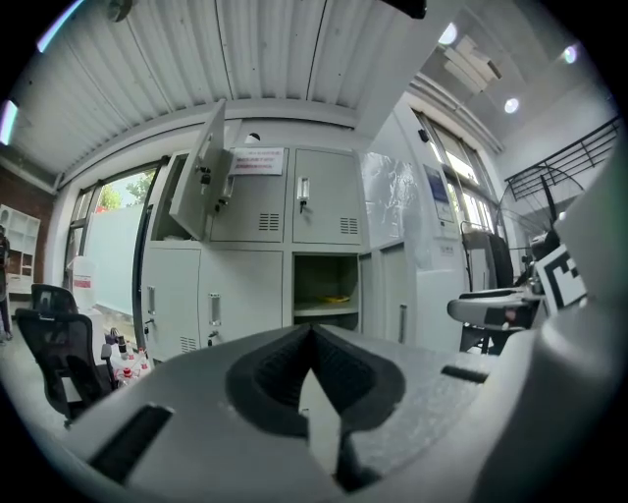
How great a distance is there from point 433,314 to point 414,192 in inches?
26.37

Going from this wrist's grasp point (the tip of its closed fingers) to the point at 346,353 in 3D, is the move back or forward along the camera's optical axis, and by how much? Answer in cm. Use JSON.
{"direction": "back", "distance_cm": 4.3}

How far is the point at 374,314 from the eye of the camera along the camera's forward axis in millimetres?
403

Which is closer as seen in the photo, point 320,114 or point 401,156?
point 320,114

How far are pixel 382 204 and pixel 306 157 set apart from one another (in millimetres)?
419

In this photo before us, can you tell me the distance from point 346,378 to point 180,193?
0.395m

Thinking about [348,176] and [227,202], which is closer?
[227,202]

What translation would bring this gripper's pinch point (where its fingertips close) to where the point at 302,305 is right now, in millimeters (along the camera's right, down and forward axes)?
(-51, 176, 498)

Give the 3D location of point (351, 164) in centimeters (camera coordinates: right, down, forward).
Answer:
(17.4, -38.8, 59.7)

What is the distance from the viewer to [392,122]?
1.405m

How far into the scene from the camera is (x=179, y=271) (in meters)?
0.417

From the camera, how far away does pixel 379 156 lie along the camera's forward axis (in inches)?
28.91

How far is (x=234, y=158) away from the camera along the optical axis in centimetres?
51.5

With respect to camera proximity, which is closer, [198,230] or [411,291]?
[411,291]

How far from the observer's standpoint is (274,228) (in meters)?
0.497

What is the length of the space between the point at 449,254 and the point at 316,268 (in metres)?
1.407

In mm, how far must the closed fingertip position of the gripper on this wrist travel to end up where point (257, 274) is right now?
400

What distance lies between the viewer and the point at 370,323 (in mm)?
436

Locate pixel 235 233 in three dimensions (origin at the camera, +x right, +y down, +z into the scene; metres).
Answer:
(-0.267, -0.061, 0.473)

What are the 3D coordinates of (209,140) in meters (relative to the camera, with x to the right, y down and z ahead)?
(-0.292, -0.312, 0.310)

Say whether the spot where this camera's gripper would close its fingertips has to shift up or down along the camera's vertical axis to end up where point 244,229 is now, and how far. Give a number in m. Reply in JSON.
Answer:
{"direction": "up", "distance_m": 0.128}

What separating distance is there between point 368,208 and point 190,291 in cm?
79.6

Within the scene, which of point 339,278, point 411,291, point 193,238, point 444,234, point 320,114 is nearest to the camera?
point 411,291

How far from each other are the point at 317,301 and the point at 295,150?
70.2 cm

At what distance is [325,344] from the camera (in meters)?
0.087

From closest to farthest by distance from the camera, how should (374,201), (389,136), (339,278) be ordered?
(374,201), (339,278), (389,136)

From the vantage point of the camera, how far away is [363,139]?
1.240 m
